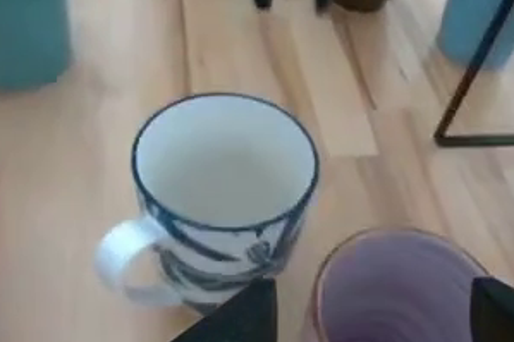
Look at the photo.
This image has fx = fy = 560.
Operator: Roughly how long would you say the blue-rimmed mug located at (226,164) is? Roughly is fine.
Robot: approx. 12 cm
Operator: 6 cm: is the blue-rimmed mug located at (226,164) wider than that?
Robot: yes
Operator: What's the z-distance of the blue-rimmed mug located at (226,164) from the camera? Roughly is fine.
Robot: approx. 30 cm
